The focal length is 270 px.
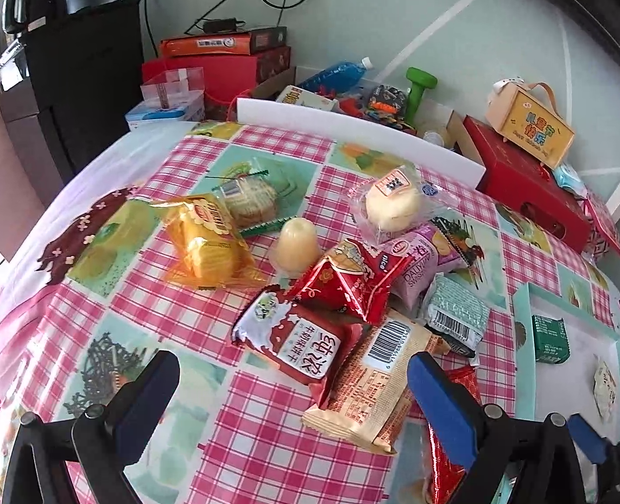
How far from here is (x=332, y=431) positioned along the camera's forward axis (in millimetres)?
143

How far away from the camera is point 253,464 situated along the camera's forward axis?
13.2 cm

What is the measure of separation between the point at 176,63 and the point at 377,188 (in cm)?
53.4

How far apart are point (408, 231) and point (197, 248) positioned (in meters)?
0.181

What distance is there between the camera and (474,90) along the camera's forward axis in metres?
0.491

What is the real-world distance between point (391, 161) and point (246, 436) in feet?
1.167

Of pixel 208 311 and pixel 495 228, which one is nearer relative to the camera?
pixel 208 311

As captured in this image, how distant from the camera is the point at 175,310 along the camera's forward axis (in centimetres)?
19.1

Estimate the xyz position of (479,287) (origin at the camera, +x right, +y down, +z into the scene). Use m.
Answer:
(0.184, 0.033, 0.251)

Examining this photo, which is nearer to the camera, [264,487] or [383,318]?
[264,487]

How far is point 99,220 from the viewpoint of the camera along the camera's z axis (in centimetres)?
23.5

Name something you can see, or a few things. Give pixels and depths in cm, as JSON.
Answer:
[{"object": "orange-yellow packet", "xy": [206, 244], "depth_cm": 17.4}, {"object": "small cream jelly cup", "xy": [296, 248], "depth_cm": 21.3}, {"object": "tan wafer packet", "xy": [375, 385], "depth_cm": 14.9}, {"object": "dark red packet", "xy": [296, 345], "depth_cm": 16.4}, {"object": "pink-checked cloth", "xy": [221, 436], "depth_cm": 14.0}]

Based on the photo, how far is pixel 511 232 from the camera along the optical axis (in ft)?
1.006

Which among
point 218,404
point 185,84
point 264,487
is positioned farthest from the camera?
point 185,84

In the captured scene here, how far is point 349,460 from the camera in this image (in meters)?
0.140

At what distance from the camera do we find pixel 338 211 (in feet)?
0.927

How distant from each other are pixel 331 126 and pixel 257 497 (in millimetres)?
436

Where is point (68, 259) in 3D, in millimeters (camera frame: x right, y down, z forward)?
(-248, 0, 199)
